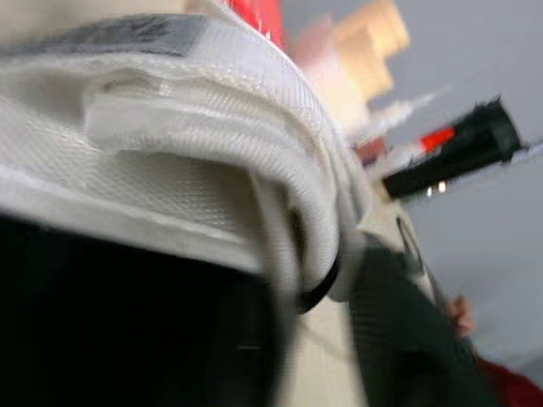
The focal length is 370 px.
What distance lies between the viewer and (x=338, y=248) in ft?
0.242

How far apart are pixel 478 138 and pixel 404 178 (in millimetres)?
104

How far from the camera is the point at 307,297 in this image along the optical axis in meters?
0.074

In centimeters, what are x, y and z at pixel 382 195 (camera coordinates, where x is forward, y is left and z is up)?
(54.0, -16.1, 1.1)

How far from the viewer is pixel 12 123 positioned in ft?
0.213

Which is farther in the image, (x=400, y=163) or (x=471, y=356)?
(x=400, y=163)

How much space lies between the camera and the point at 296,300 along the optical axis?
0.072 meters

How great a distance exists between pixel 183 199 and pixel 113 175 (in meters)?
0.014

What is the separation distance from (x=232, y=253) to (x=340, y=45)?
304 mm

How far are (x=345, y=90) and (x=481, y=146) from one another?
25.3 centimetres

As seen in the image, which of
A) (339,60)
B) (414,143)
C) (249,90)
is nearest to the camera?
(249,90)

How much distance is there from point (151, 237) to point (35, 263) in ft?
0.076

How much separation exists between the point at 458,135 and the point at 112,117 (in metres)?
0.502

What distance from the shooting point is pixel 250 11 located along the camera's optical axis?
302mm

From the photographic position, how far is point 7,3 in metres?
0.120

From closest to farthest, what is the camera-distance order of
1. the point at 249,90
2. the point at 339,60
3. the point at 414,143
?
the point at 249,90 → the point at 339,60 → the point at 414,143

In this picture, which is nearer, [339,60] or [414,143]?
[339,60]

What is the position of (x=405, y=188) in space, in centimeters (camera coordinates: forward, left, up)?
(52.9, -19.0, 2.1)

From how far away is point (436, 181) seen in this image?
1.692ft

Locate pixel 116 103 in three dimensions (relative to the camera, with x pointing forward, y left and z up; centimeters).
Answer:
(6.1, 2.6, 1.7)

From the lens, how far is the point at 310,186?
0.215 feet

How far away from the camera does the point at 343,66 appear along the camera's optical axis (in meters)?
0.323

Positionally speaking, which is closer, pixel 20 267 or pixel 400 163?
pixel 20 267
